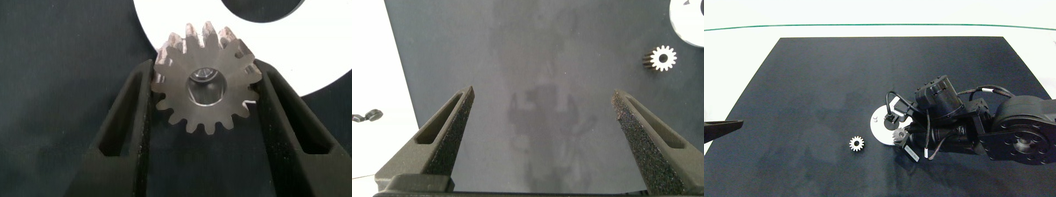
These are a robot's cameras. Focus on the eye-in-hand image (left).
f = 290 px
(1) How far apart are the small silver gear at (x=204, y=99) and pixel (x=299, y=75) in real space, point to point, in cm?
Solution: My estimate is 6 centimeters.
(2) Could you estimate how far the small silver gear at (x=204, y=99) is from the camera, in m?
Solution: Roughly 0.11 meters.
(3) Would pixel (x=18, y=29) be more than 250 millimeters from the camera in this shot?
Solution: no
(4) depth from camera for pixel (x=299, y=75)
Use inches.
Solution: It's roughly 6 inches from the lens.
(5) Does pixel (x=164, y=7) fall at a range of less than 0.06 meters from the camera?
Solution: no
